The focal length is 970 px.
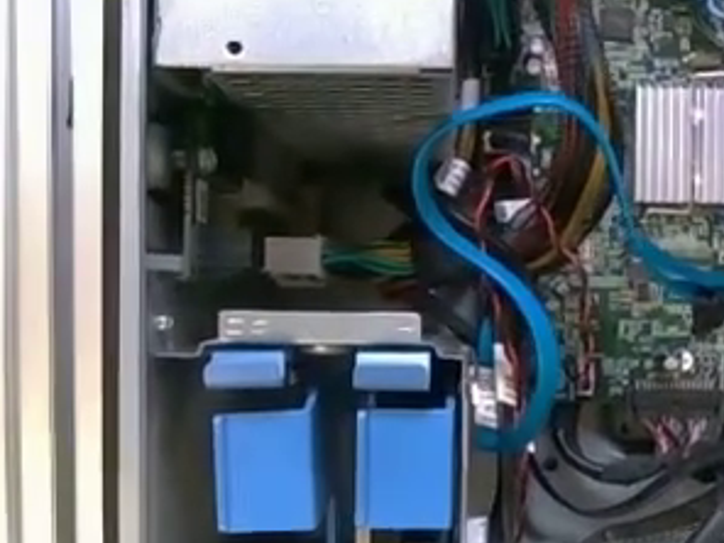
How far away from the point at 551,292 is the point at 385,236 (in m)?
0.062

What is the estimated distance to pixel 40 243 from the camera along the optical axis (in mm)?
377

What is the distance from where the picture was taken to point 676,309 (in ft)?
1.110

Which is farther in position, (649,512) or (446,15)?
(649,512)

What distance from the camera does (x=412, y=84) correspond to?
8.39 inches

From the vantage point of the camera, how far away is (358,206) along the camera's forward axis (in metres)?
0.346

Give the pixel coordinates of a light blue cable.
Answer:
(517, 292)

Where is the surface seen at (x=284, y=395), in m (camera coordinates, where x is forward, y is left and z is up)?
(0.219, 0.017, -0.028)

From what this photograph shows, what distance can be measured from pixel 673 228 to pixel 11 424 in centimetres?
25.6

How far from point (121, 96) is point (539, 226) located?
137mm

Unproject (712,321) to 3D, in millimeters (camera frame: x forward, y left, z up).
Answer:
(334, -124, -18)

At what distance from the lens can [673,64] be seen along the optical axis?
34.1 cm

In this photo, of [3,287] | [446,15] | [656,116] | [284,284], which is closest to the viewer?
[446,15]

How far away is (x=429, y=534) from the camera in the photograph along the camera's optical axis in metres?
0.213

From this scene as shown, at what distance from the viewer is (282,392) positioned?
0.219m

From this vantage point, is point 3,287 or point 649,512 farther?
point 3,287

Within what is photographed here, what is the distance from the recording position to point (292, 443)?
0.692ft

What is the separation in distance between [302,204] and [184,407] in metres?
0.109
